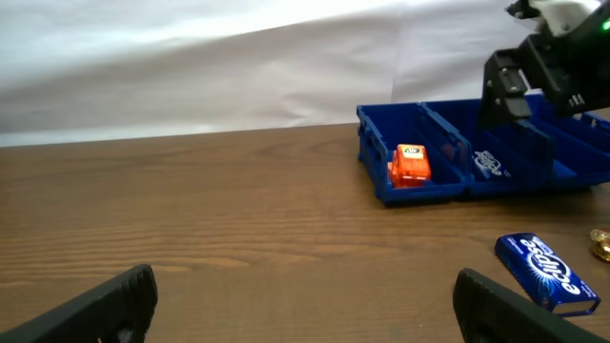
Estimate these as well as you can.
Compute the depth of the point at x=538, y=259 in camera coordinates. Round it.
28 cm
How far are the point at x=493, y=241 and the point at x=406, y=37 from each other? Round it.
38 cm
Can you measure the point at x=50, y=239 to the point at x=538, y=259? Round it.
53 cm
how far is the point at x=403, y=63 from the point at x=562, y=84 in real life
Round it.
33 cm
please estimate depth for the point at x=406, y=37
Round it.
54 cm
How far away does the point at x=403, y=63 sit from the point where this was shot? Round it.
57 cm
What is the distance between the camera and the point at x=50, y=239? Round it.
38 cm
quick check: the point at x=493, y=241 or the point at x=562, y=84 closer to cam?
The point at x=562, y=84
